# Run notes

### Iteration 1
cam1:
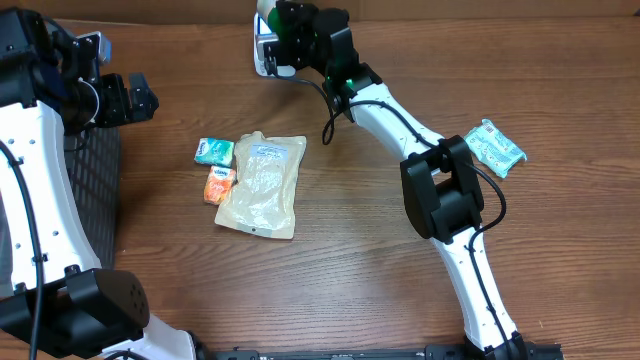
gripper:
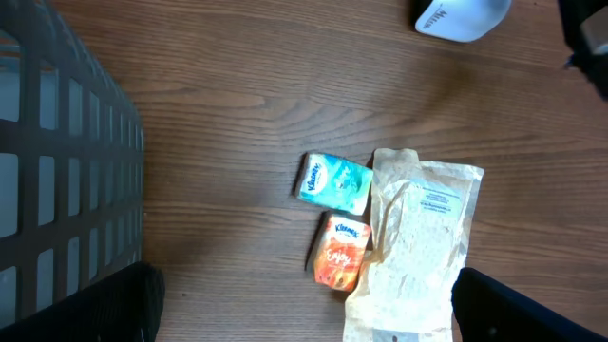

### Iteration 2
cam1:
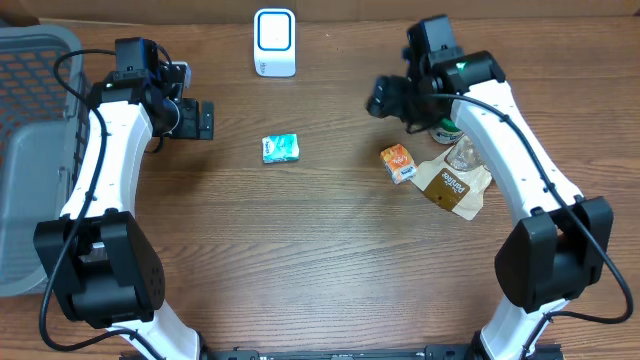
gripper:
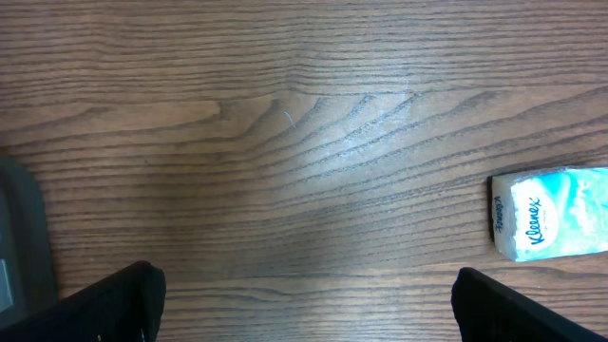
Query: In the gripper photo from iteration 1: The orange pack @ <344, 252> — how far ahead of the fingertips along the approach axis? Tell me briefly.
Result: Looks like 7.5 in.
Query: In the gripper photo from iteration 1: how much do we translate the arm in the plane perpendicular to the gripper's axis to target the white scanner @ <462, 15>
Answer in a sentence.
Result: The offset is 6.8 in right and 3.1 in up.
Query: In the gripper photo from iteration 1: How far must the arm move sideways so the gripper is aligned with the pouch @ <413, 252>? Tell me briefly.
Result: About 4.7 in right.
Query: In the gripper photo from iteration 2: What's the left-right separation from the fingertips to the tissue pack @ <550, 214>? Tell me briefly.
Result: 5.9 in right or so.
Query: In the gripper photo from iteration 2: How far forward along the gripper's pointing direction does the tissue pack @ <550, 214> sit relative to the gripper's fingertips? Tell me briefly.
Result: 3.3 in.
